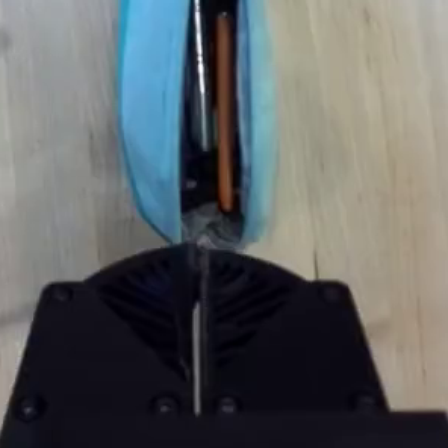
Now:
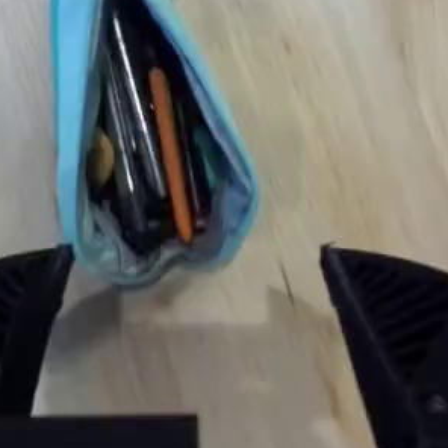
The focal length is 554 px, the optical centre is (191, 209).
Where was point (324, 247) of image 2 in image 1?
moved
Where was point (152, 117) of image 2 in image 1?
[212, 66]
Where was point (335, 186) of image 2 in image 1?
[387, 180]
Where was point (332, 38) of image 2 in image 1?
[417, 21]
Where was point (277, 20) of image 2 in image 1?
out of view
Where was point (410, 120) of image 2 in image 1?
out of view
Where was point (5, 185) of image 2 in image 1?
[40, 109]
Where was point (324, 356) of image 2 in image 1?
hidden
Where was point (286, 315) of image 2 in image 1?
hidden
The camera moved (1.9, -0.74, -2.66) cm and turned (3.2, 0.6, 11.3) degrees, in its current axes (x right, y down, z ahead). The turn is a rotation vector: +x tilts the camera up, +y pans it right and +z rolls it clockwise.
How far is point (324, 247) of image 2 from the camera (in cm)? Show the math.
In image 1: it moved, so can't triangulate
Depth by eye ≈ 17.4 cm
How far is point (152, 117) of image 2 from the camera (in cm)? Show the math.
In image 1: (212, 66)
Lens distortion: small
Without the rotation = (212, 66) rotated by (-3.2, -0.6, -11.3) degrees = (181, 98)
Disparity in x = 181 − 152 = 29 px
Pixels from centre = 181 − 191 = -10 px
Depth = (focal length × move right − pixels from centre × move ahead) / disparity = (554 × 1.9 − (-10) × (-2.66)) / 29 = (1052.6 − 26.6) / 29 = 1026 / 29 = 35.4 cm
